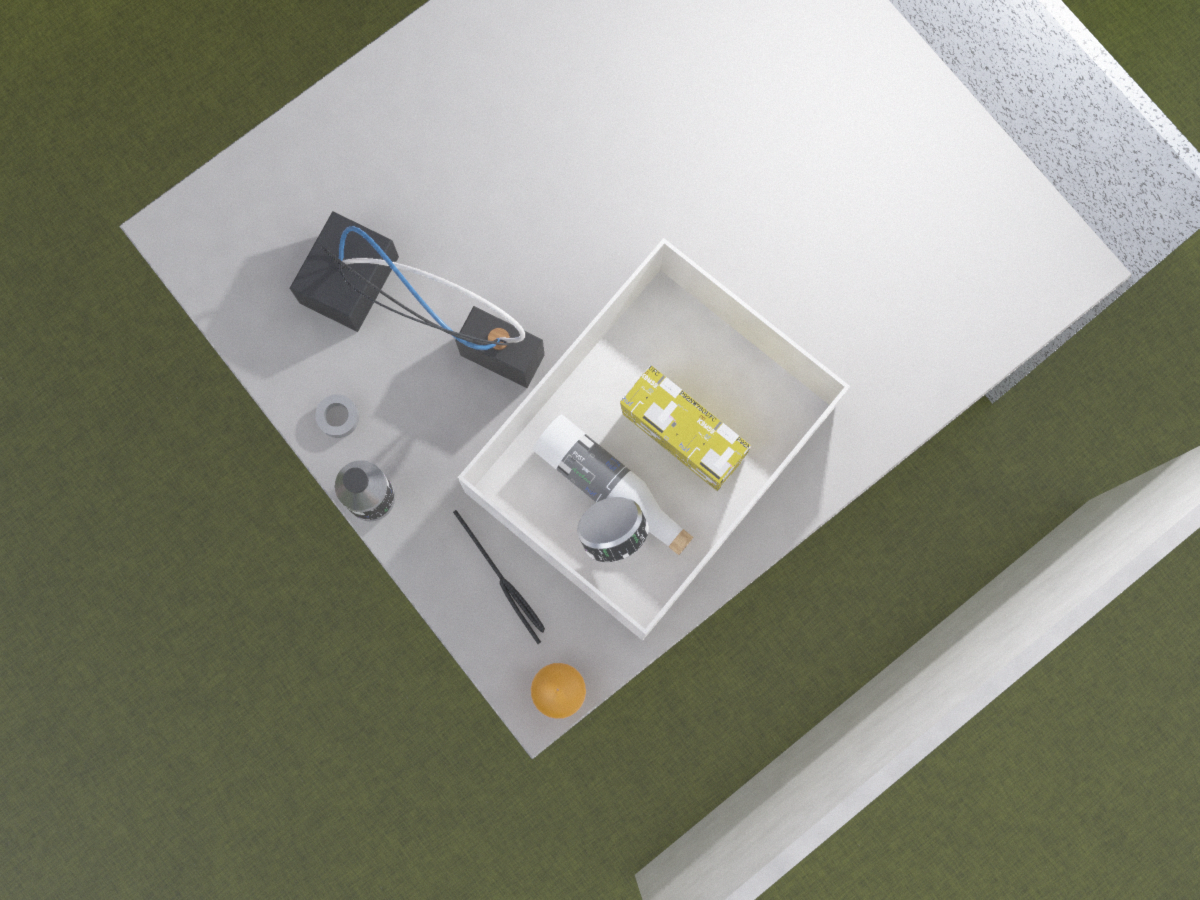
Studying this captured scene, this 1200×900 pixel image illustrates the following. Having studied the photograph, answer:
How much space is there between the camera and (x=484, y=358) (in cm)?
204.4

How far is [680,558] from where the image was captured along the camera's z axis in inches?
80.94

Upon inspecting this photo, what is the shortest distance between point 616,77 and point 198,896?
1567 mm

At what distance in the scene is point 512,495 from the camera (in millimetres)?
2070

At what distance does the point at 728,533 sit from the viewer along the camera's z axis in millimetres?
1944

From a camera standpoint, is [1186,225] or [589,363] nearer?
[1186,225]

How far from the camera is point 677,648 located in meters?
2.82

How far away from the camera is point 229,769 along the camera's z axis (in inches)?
109.25

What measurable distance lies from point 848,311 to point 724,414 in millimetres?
219

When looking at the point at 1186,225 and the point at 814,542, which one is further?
the point at 814,542

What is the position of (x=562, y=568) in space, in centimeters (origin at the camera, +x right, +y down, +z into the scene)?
(-4.7, 14.8, 198.0)

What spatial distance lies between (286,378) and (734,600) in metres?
1.05

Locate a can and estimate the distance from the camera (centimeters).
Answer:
[612,529], 195.2 centimeters

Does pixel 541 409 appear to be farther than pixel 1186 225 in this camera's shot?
Yes

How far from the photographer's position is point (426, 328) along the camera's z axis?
6.932ft

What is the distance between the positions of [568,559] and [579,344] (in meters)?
0.28

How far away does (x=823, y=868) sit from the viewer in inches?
108.25

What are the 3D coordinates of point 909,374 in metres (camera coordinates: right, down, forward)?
(0.410, -0.100, 2.105)
